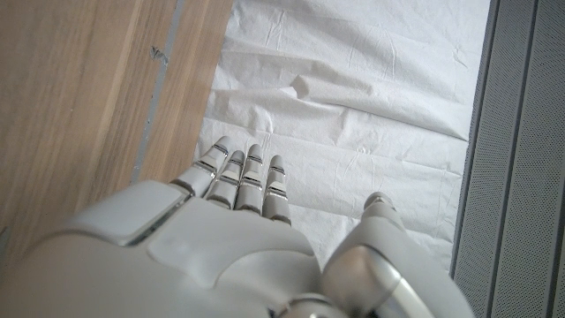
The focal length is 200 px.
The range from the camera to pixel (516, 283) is 86 cm.
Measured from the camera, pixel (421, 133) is 63 cm away.
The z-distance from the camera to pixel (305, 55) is 59 cm.
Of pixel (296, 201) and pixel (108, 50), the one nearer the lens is pixel (108, 50).
